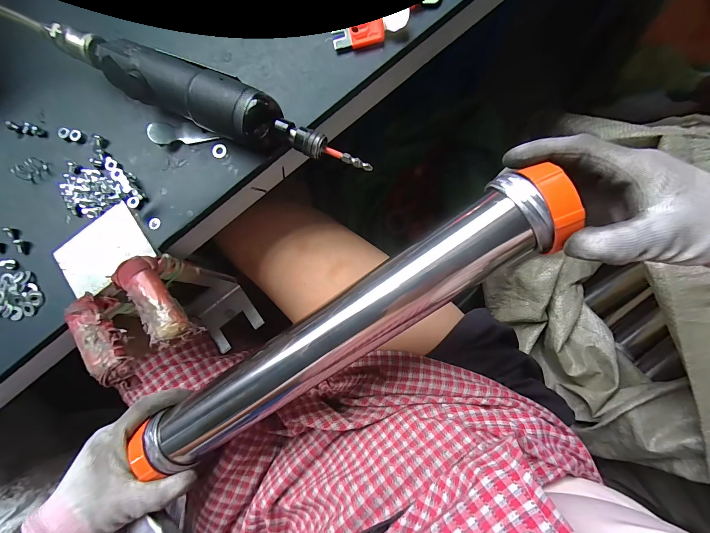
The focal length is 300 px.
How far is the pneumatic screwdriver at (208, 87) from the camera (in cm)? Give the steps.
Edge pixels: (60, 48), (368, 164)
True span across the line of sight ≈ 25.0 cm
Span in the image = √((368 − 60)² + (164 − 48)²) = 329 px
Distance = focal length × true span ÷ span in the image = 300 × 25.0 ÷ 329 = 22.8 cm
